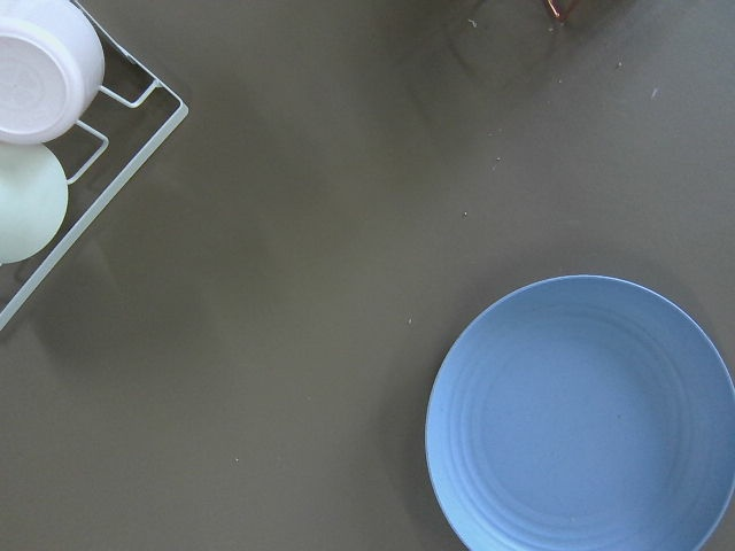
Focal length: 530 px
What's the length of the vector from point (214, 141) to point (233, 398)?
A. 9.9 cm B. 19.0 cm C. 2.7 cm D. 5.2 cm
B. 19.0 cm
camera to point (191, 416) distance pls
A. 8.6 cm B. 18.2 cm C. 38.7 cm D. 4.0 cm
C. 38.7 cm
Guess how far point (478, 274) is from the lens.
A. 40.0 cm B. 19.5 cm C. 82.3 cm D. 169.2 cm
A. 40.0 cm
